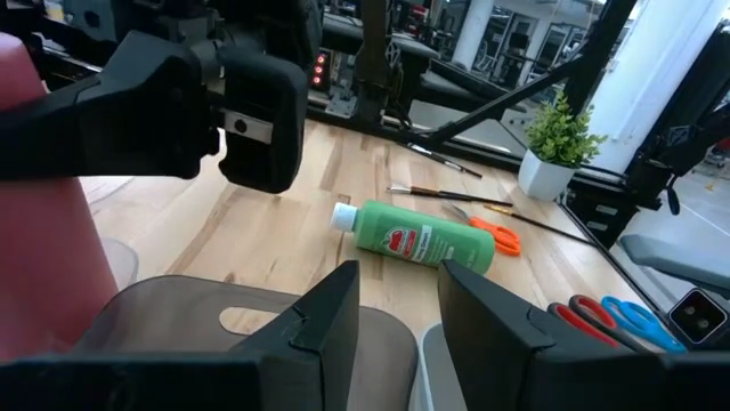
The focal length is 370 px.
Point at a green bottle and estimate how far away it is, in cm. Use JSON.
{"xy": [406, 234], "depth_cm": 35.5}
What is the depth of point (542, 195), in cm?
64.1
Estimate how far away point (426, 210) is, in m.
0.496
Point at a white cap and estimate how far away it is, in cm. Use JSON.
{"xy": [346, 211], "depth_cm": 36.7}
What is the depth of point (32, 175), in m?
0.121
